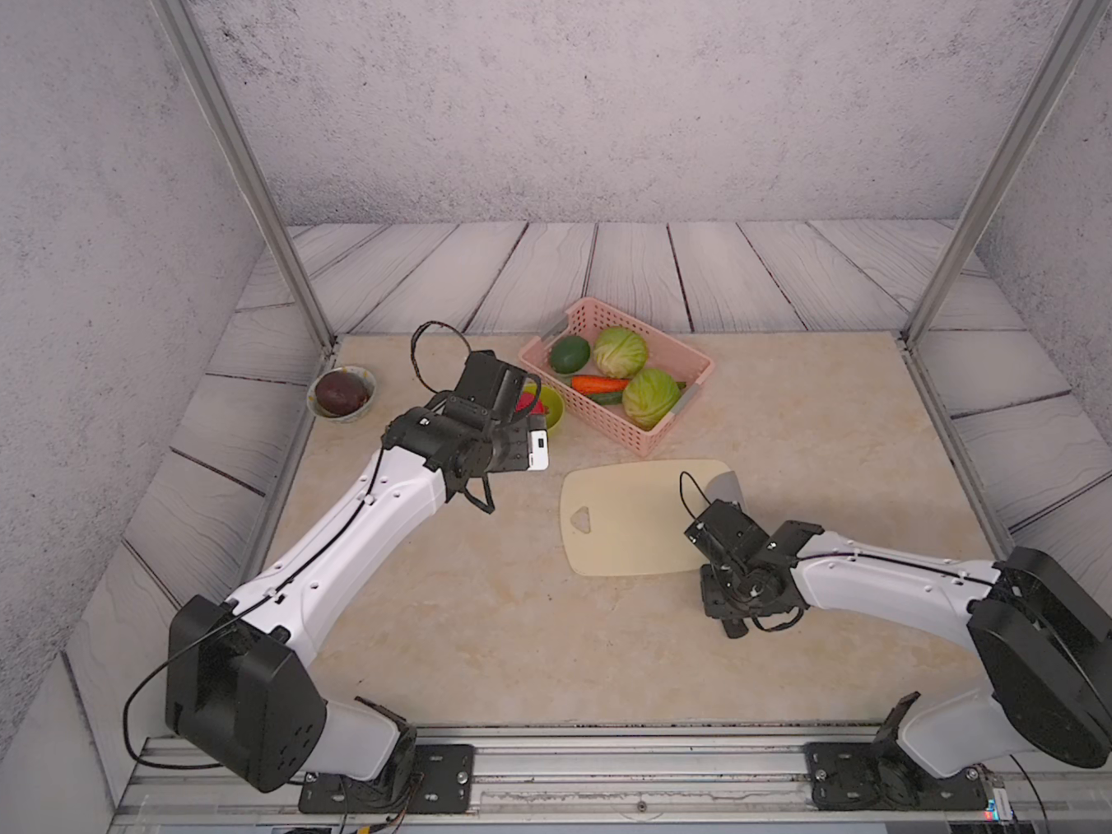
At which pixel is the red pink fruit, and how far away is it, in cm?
(539, 408), 104.2 cm
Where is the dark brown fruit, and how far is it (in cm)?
(338, 393), 106.5 cm
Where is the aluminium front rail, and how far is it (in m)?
(519, 776), 0.757 m
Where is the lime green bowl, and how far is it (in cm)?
(548, 398), 108.1 cm
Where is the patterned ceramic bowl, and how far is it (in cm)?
(346, 392), 106.7 cm
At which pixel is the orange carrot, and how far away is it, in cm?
(583, 384), 112.1 cm
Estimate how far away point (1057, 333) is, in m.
0.901
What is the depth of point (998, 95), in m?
0.918
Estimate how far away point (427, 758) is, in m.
0.758
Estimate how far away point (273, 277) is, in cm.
111.2
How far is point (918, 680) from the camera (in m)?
0.826
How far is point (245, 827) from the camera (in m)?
0.721
